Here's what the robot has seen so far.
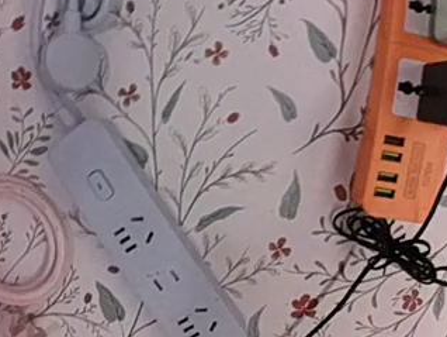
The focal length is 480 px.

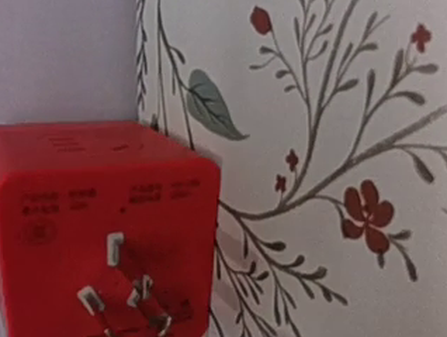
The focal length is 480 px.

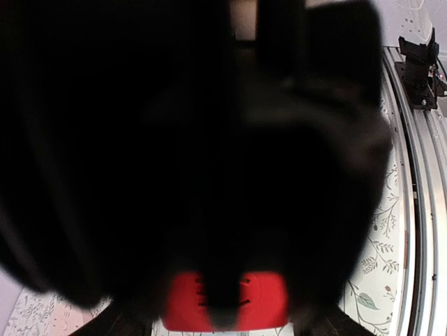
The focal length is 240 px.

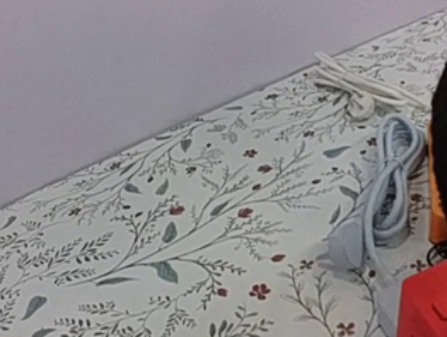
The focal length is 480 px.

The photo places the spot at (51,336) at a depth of 0.377 metres.
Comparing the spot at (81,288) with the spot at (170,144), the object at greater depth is the spot at (170,144).
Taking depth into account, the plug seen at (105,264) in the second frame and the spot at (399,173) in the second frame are 0.076 metres apart.
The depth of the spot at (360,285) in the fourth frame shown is 0.357 metres.
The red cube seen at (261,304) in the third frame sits 0.086 metres from the camera.
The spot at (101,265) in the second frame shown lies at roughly 0.119 metres from the camera.
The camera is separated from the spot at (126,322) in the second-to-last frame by 0.065 metres.
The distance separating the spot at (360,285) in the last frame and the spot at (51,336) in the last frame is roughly 0.260 metres.
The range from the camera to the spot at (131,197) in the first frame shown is 0.285 metres.
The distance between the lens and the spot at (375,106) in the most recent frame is 0.581 metres.
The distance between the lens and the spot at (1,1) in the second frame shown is 0.157 metres.
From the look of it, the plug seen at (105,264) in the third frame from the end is 0.119 metres from the camera.
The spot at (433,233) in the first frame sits 0.306 metres from the camera.
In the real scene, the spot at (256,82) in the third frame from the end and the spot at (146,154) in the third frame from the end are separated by 0.037 metres, point to point.
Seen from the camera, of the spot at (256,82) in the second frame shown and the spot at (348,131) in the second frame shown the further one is the spot at (256,82) in the second frame shown.
